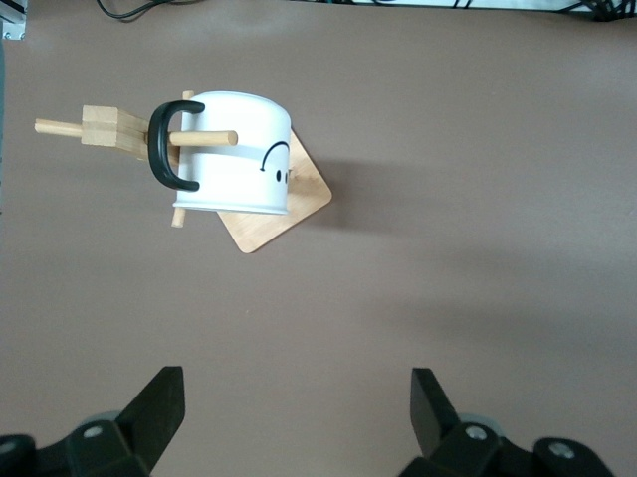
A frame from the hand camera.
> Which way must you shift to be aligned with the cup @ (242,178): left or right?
Left.
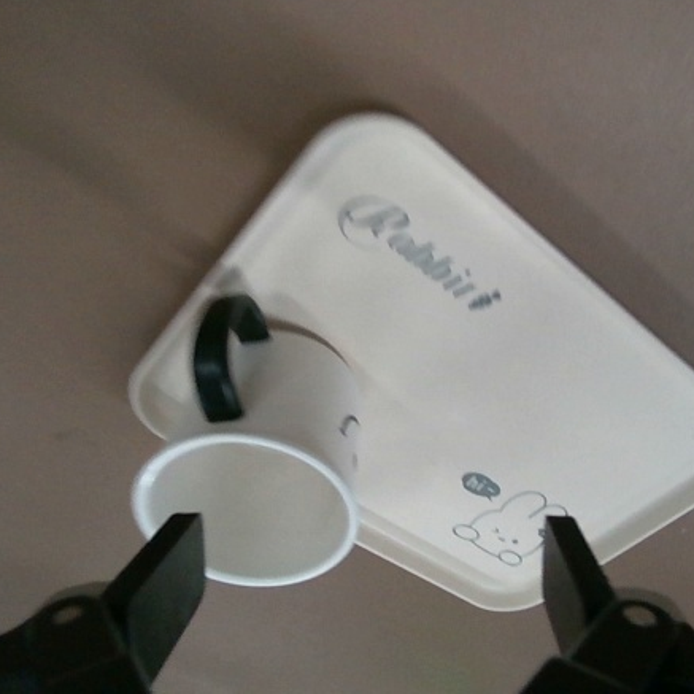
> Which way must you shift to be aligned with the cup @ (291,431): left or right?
Left.
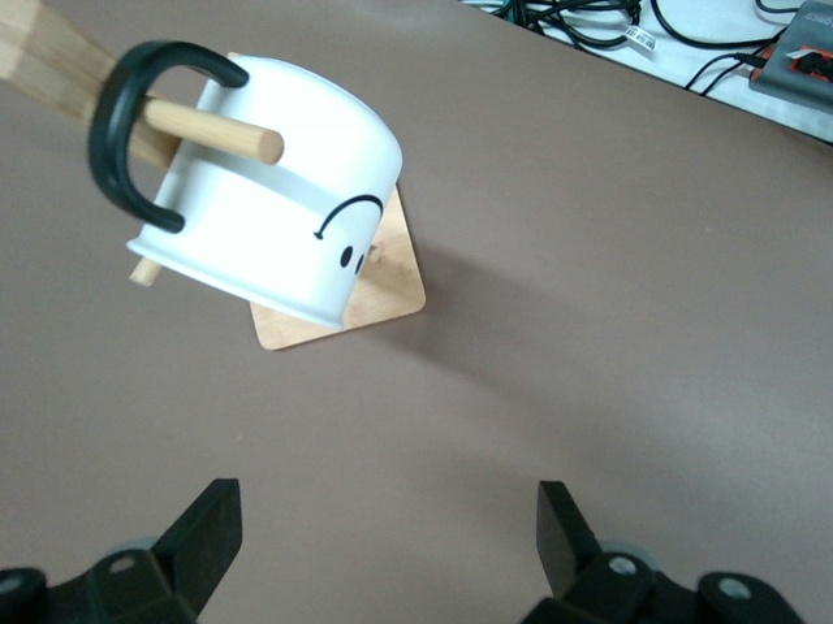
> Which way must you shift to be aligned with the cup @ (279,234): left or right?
Left.
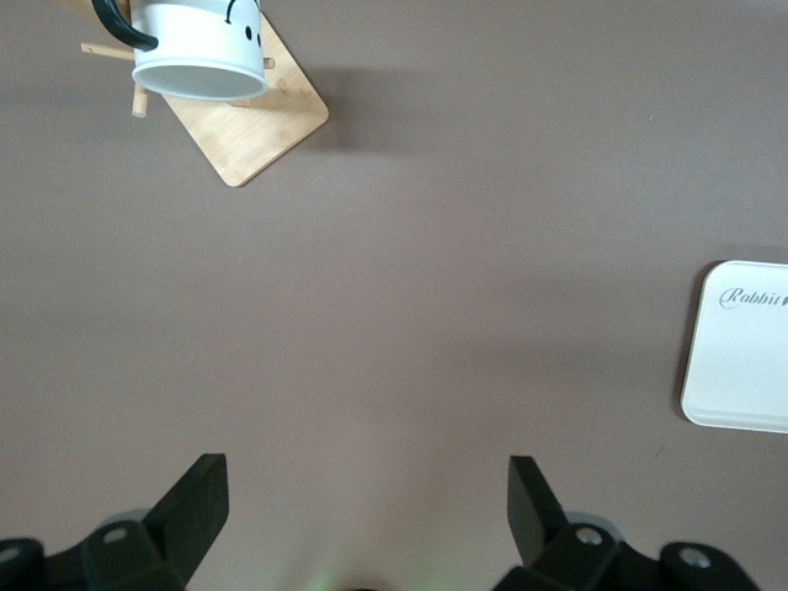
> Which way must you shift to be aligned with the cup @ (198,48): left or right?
Left.
